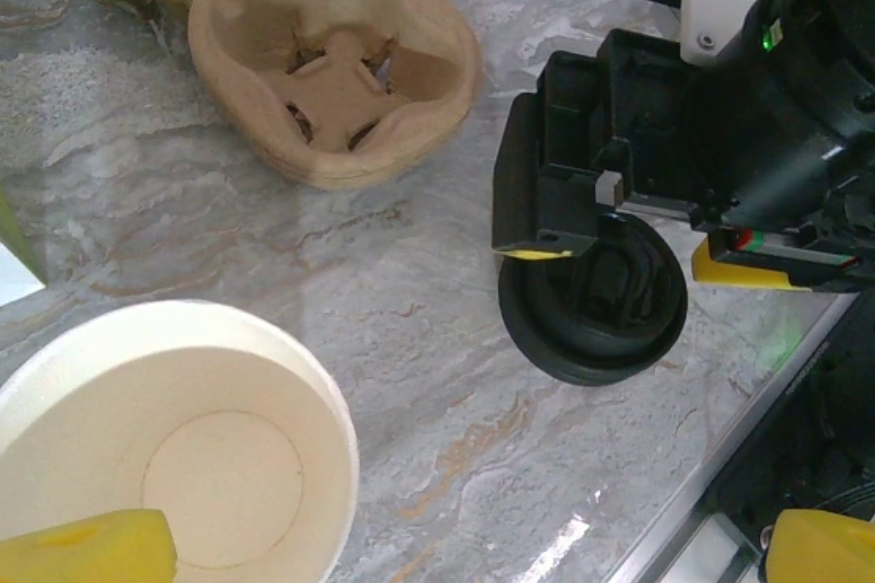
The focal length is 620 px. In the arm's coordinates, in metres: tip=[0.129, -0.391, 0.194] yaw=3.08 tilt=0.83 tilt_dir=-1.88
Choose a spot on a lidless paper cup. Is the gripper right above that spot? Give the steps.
Lidless paper cup: at (140, 486)
Going straight down, the gripper lands at: (359, 539)
Gap right in the picture ≈ -0.086 m
Gap up in the picture ≈ 0.018 m
Picture right, in the arm's axes = (cos(yaw), sin(yaw)) = (cos(3.08), sin(3.08)) = (-0.998, 0.062)
Picture up, in the arm's axes = (-sin(yaw), cos(yaw)) = (-0.062, -0.998)
Move = gap right × picture right + gap up × picture up = -0.086 × (-0.998, 0.062) + 0.018 × (-0.062, -0.998) = (0.085, -0.023) m
Goal = tip + move = (0.129, -0.391) + (0.085, -0.023) = (0.214, -0.414) m
Length of the move = √(0.085² + (-0.023)²) = 0.088 m
Lined up (within 0.02 m)? 0.088 ≥ 0.02, so no
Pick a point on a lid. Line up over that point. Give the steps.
Lid: at (556, 332)
Going straight down, the gripper lands at: (359, 539)
Gap right in the picture ≈ 0.081 m
Gap up in the picture ≈ 0.088 m
Picture right, in the arm's axes = (cos(yaw), sin(yaw)) = (cos(3.08), sin(3.08)) = (-0.998, 0.062)
Picture up, in the arm's axes = (-sin(yaw), cos(yaw)) = (-0.062, -0.998)
Move = gap right × picture right + gap up × picture up = 0.081 × (-0.998, 0.062) + 0.088 × (-0.062, -0.998) = (-0.086, -0.083) m
Goal = tip + move = (0.129, -0.391) + (-0.086, -0.083) = (0.043, -0.474) m
Length of the move = √((-0.086)² + (-0.083)²) = 0.120 m
Lined up already (within 0.02 m)? 0.120 ≥ 0.02, so no
